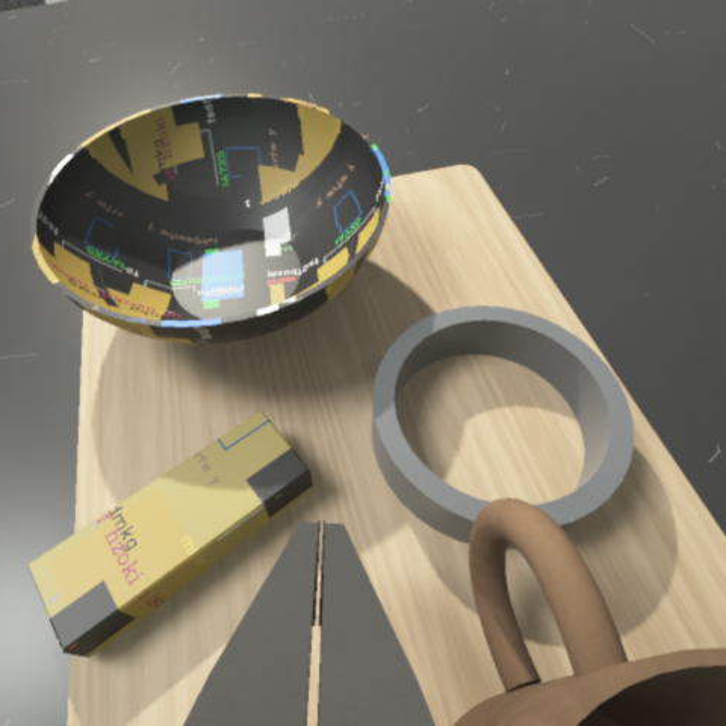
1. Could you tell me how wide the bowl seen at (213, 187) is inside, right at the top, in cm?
14.1
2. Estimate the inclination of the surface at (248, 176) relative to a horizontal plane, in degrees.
45
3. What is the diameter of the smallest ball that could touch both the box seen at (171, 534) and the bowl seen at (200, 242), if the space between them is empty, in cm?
2.7
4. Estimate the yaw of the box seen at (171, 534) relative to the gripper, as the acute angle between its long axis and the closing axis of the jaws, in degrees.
40
